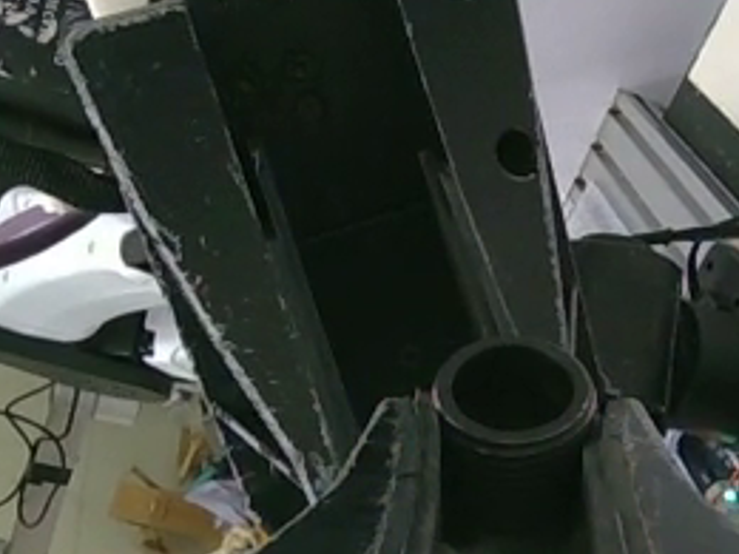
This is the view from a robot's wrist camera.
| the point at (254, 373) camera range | 18 cm |
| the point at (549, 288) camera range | 18 cm |
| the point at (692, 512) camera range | 10 cm |
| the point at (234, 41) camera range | 20 cm |
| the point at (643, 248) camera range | 47 cm |
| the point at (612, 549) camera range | 9 cm |
